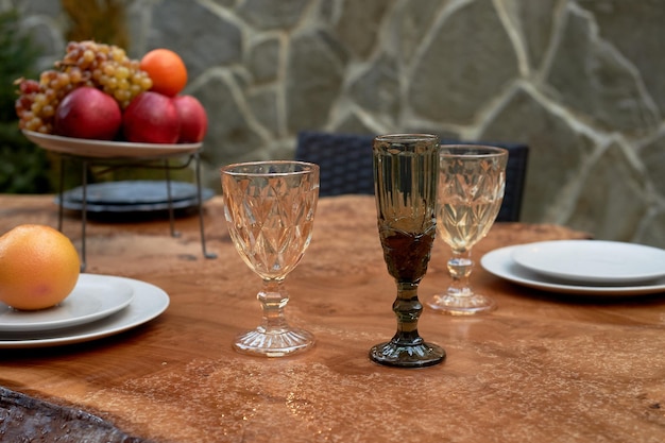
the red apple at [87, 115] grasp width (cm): 8
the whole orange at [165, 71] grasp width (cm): 6
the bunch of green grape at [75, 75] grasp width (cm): 11
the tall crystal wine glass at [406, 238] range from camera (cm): 133
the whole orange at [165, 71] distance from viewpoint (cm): 177
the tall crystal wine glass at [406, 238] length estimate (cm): 22
